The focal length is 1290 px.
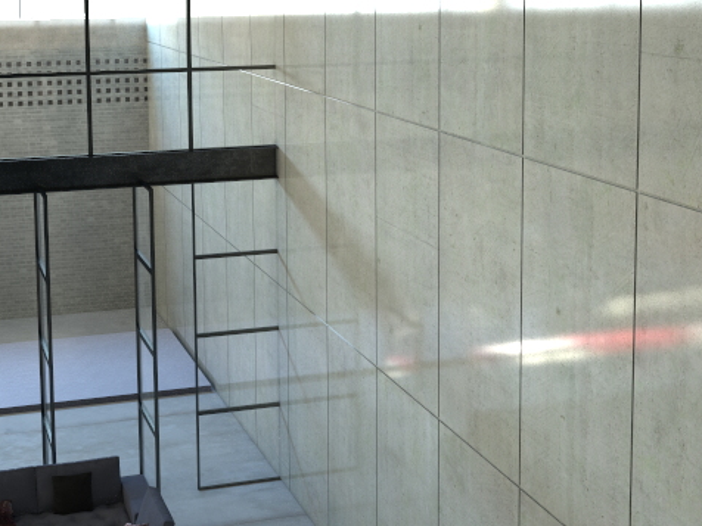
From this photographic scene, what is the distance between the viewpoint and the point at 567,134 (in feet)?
26.1

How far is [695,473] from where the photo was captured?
7.01m

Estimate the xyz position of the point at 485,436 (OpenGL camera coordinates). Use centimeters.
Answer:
(97, -124, -953)

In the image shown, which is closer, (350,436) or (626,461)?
(626,461)

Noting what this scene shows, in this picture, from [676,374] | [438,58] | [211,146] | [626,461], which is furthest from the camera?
[211,146]

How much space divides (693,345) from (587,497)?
1.64 metres

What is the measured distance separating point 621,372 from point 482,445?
7.13 ft

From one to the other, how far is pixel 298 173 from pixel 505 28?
16.9ft

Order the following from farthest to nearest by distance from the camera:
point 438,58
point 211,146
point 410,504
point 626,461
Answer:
1. point 211,146
2. point 410,504
3. point 438,58
4. point 626,461

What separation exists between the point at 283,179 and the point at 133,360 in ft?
20.1

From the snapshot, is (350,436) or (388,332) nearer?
(388,332)

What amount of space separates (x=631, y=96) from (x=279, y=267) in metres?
7.69

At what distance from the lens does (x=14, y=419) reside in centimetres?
1699

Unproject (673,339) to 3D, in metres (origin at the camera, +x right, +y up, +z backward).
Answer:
(1.72, -0.40, -7.07)

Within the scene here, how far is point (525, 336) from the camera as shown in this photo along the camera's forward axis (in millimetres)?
8762

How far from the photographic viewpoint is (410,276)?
10668mm

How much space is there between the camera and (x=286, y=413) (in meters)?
14.6

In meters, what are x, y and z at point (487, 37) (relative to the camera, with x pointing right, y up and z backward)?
(0.95, 1.56, -8.89)

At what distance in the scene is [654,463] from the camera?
7.39 m

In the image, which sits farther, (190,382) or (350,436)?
(190,382)

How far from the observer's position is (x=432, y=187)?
33.0ft

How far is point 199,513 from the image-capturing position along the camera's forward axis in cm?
1419

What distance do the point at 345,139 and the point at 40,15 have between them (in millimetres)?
3636
